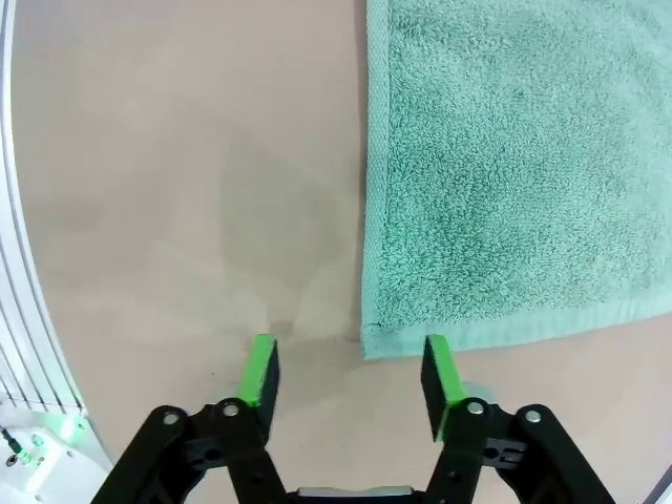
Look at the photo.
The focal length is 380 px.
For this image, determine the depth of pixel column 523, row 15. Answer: 0.123 m
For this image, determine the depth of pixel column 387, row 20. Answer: 0.122 m
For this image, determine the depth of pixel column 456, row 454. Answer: 0.080 m
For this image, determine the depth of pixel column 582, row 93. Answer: 0.137 m
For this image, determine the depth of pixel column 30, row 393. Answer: 0.323 m
